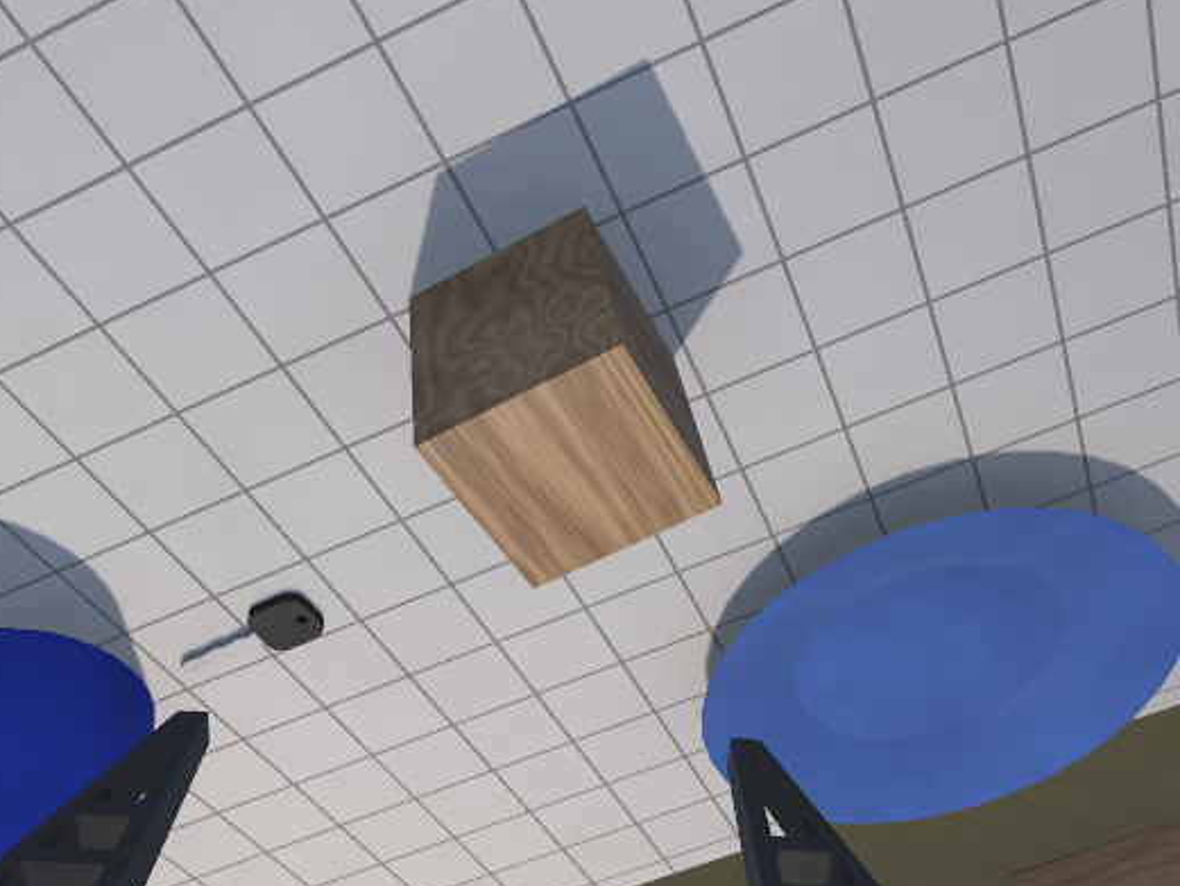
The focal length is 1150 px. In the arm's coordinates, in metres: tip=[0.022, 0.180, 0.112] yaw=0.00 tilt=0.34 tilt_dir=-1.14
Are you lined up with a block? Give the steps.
Block: at (553, 404)
Where the gripper would land: (434, 242)
Offset right in the image ≈ 0.022 m
Offset up in the image ≈ -0.006 m
Image right, in the arm's axes = (cos(yaw), sin(yaw)) = (cos(0.00), sin(0.00)) = (1.000, 0.000)
Image up, in the arm's axes = (-sin(yaw), cos(yaw)) = (0.000, 1.000)
Move = offset right × image right + offset up × image up = 0.022 × (1.000, 0.000) + (-0.006) × (0.000, 1.000) = (0.022, -0.006) m
Goal = tip + move = (0.022, 0.180) + (0.022, -0.006) = (0.044, 0.174) m
Distance to move = √(0.022² + (-0.006)²) = 0.023 m
Lined up (within 0.02 m)? 0.023 ≥ 0.02, so no
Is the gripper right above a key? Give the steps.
Key: at (268, 628)
Where the gripper would land: (434, 242)
Offset right in the image ≈ -0.053 m
Offset up in the image ≈ -0.130 m
Image right, in the arm's axes = (cos(yaw), sin(yaw)) = (cos(0.00), sin(0.00)) = (1.000, 0.000)
Image up, in the arm's axes = (-sin(yaw), cos(yaw)) = (0.000, 1.000)
Move = offset right × image right + offset up × image up = -0.053 × (1.000, 0.000) + (-0.130) × (0.000, 1.000) = (-0.053, -0.130) m
Goal = tip + move = (0.022, 0.180) + (-0.053, -0.130) = (-0.031, 0.050) m
Distance to move = √((-0.053)² + (-0.130)²) = 0.140 m
Lined up (within 0.02 m)? 0.140 ≥ 0.02, so no
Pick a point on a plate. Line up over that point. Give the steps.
Plate: at (952, 662)
Where the gripper would land: (434, 242)
Offset right in the image ≈ 0.172 m
Offset up in the image ≈ -0.169 m
Image right, in the arm's axes = (cos(yaw), sin(yaw)) = (cos(0.00), sin(0.00)) = (1.000, 0.000)
Image up, in the arm's axes = (-sin(yaw), cos(yaw)) = (0.000, 1.000)
Move = offset right × image right + offset up × image up = 0.172 × (1.000, 0.000) + (-0.169) × (0.000, 1.000) = (0.172, -0.169) m
Goal = tip + move = (0.022, 0.180) + (0.172, -0.169) = (0.194, 0.011) m
Distance to move = √(0.172² + (-0.169)²) = 0.241 m
Lined up before moving (within 0.02 m)? 0.241 ≥ 0.02, so no
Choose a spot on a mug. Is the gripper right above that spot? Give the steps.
Mug: at (10, 748)
Where the gripper would land: (434, 242)
Offset right in the image ≈ -0.119 m
Offset up in the image ≈ -0.129 m
Image right, in the arm's axes = (cos(yaw), sin(yaw)) = (cos(0.00), sin(0.00)) = (1.000, 0.000)
Image up, in the arm's axes = (-sin(yaw), cos(yaw)) = (0.000, 1.000)
Move = offset right × image right + offset up × image up = -0.119 × (1.000, 0.000) + (-0.129) × (0.000, 1.000) = (-0.119, -0.129) m
Goal = tip + move = (0.022, 0.180) + (-0.119, -0.129) = (-0.097, 0.051) m
Distance to move = √((-0.119)² + (-0.129)²) = 0.176 m
Lined up (within 0.02 m)? 0.176 ≥ 0.02, so no
